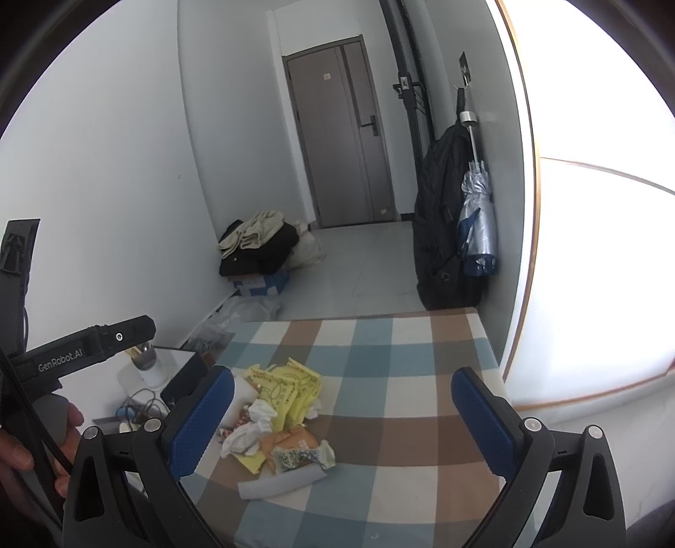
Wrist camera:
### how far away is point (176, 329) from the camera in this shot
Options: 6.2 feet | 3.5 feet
3.5 feet

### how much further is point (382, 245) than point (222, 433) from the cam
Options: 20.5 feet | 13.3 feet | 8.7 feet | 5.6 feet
5.6 feet

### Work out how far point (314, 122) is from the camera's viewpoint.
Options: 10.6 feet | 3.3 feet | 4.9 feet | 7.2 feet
7.2 feet

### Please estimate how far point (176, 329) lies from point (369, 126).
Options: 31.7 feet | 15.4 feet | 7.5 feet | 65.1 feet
7.5 feet

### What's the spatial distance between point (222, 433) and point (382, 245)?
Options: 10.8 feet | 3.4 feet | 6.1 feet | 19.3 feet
6.1 feet

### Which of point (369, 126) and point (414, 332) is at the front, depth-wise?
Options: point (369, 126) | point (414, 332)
point (414, 332)

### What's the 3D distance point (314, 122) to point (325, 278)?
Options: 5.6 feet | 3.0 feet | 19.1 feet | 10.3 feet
5.6 feet

